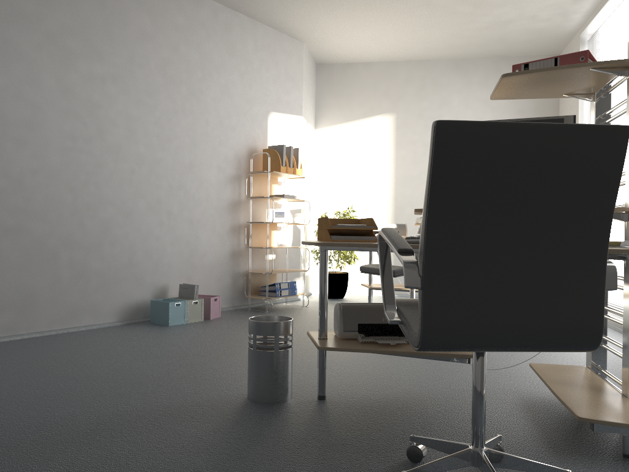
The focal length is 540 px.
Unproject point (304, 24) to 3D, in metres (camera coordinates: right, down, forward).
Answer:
(-0.10, -2.24, 5.79)

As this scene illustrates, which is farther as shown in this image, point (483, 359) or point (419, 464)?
point (419, 464)

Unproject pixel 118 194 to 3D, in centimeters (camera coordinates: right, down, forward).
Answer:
(-160, -34, 444)

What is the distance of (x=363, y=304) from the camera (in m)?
2.58

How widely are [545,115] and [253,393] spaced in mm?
5599

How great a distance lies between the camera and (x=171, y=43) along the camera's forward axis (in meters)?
4.84

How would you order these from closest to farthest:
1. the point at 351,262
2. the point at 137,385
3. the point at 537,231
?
the point at 537,231
the point at 137,385
the point at 351,262

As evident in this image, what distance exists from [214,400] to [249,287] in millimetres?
3015

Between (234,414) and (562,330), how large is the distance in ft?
4.62

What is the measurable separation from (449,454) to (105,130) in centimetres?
368

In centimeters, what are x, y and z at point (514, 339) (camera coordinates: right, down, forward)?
(52, 27, 143)

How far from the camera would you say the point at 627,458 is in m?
1.89

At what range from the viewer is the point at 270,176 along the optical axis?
5.76 m

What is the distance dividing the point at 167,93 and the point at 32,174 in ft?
4.68

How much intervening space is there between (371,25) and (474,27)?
110 cm

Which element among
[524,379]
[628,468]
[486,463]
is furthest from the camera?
[524,379]

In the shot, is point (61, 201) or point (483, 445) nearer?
point (483, 445)

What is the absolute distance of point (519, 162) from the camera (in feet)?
4.41

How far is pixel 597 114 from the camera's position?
2.60 meters

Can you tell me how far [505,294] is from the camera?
141 cm

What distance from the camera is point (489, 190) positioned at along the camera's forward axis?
53.6 inches

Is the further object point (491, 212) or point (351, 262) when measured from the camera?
point (351, 262)

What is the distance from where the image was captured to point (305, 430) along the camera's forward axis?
6.95 feet
